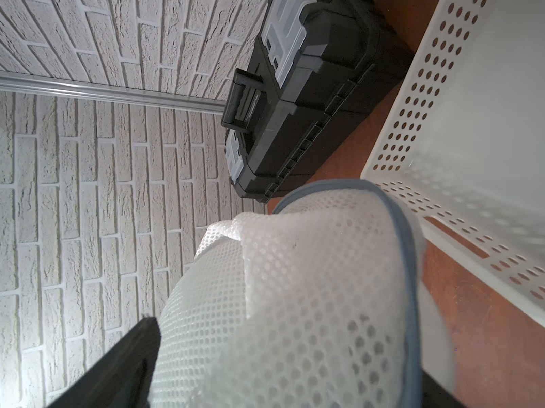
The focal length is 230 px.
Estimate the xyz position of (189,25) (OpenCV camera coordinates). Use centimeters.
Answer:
(-18.2, -36.6, 48.4)

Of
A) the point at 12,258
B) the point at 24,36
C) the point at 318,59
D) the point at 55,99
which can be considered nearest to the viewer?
the point at 318,59

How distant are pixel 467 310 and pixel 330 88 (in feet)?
1.09

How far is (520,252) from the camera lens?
26.3 centimetres

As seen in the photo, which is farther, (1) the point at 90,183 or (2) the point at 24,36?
(1) the point at 90,183

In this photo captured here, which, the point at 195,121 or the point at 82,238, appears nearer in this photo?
the point at 82,238

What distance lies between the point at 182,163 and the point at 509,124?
30.49 inches

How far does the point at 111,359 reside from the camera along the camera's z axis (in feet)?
0.22

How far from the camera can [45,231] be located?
600 mm

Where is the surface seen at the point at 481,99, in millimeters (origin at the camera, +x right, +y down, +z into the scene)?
(245, -115, 289)

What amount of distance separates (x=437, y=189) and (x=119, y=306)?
0.83m

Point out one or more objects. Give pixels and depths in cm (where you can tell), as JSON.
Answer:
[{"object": "mesh", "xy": [293, 300]}, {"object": "black toolbox", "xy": [304, 105], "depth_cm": 36.3}, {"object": "perforated basket", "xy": [435, 105], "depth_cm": 32.7}]

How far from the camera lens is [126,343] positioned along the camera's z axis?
75 mm

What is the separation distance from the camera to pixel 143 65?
598 mm

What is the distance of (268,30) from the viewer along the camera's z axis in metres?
0.39

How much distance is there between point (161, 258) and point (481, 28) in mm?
834

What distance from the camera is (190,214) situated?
30.81 inches

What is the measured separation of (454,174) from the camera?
1.048 ft
